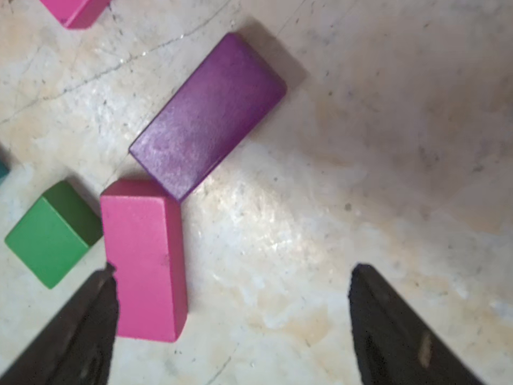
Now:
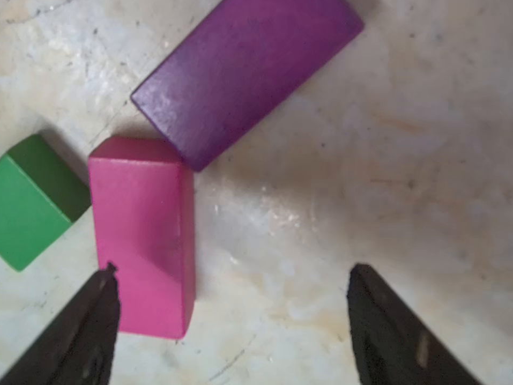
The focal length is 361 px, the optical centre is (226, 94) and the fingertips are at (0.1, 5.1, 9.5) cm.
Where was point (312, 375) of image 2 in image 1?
[289, 379]
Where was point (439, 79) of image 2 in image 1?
[355, 124]
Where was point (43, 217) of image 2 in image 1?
[68, 245]
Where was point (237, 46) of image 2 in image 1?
[200, 110]
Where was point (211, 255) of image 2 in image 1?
[198, 273]
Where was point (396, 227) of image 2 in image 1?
[340, 243]
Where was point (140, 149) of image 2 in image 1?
[137, 188]
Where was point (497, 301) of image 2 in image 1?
[432, 305]
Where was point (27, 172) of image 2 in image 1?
[56, 209]
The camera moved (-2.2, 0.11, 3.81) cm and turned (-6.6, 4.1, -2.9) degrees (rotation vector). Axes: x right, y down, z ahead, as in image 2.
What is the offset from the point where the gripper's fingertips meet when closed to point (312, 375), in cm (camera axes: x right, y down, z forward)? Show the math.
Match in image 1: (289, 379)
Lens distortion: small
With the camera's turn undone = (289, 379) rotated by (6.6, -4.1, 2.9) degrees = (247, 317)
Disparity in x = 247 - 312 = -65 px
Pixels from centre = 247 - 226 = 21 px
Depth = (focal length × move right - pixels from centre × move ahead) / disparity = (361 × (-2.2) - 21 × 3.81) / (-65) = (-794.2 - 80.01) / (-65) = -874.21 / (-65) = 13.4 cm
Right of the camera ≈ 3.2 cm
Down from the camera ≈ 9.8 cm
From the fingertips = (right, down, depth) - fingertips = (3.2, 9.8, 13.4) - (0.1, 5.1, 9.5) = (3.1, 4.7, 3.9) cm
If I closed now, would that point be between the fingertips? no
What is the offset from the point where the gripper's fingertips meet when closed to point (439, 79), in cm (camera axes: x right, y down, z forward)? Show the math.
Match in image 1: (355, 124)
Lens distortion: small
With the camera's turn undone = (355, 124) rotated by (6.6, -4.1, 2.9) degrees = (326, 88)
Disparity in x = 326 - 439 = -113 px
Pixels from centre = 326 - 226 = 100 px
Depth = (focal length × move right - pixels from centre × move ahead) / disparity = (361 × (-2.2) - 100 × 3.81) / (-113) = (-794.2 - 381) / (-113) = -1175.2 / (-113) = 10.4 cm
Right of the camera = (x - centre x) × depth / focal length = (439 - 226) × 10.4 / 361 = 6.1 cm
Down from the camera = (y - centre y) × depth / focal length = (79 - 94) × 10.4 / 361 = -0.4 cm
From the fingertips = (right, down, depth) - fingertips = (6.1, -0.4, 10.4) - (0.1, 5.1, 9.5) = (6.0, -5.5, 0.9) cm
If I closed now, would that point be between the fingertips? no
